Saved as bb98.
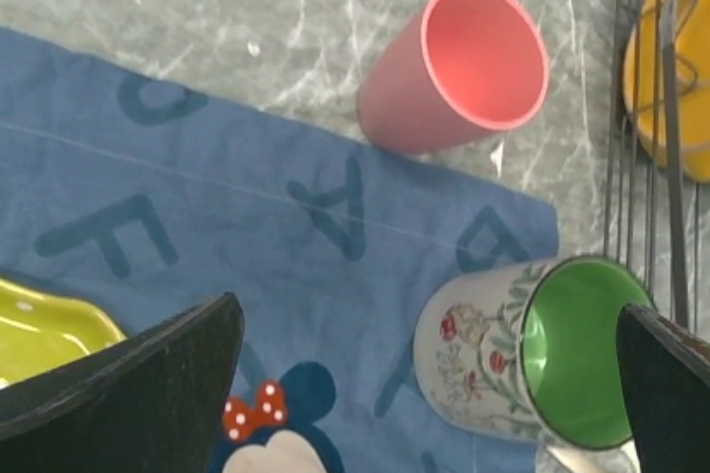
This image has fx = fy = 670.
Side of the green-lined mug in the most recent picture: right.
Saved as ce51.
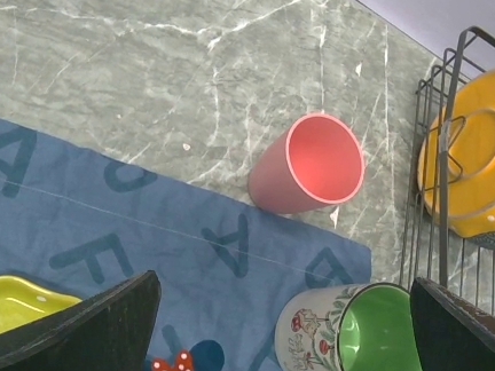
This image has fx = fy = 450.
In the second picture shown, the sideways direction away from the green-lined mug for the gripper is left.
